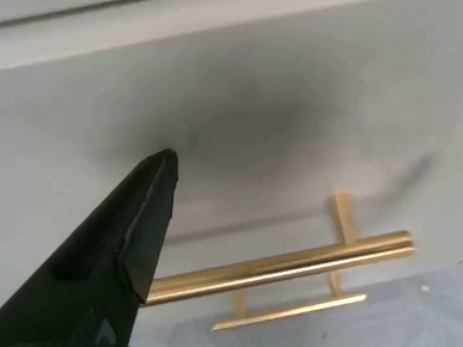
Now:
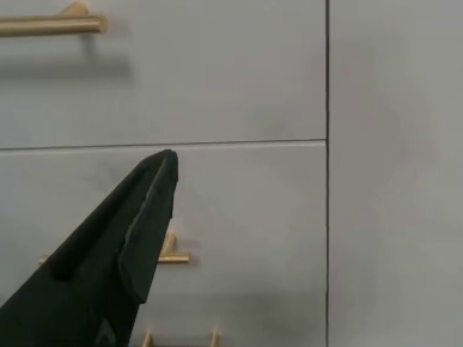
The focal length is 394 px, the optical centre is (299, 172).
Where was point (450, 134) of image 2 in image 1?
out of view
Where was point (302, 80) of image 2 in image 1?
out of view
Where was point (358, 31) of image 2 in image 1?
out of view
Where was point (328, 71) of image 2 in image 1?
out of view
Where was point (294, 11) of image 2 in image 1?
out of view
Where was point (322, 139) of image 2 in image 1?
out of view
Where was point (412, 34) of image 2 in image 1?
out of view
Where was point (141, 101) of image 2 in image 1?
out of view
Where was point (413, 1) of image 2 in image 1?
out of view
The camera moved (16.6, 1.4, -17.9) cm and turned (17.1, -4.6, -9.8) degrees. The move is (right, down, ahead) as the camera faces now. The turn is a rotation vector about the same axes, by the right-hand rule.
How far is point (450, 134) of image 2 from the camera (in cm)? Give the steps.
Same point in image 1: out of view, so can't triangulate
Estimated depth ≈ 32.0 cm
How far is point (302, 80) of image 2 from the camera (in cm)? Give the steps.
Same point in image 1: out of view, so can't triangulate
Estimated depth ≈ 28.1 cm
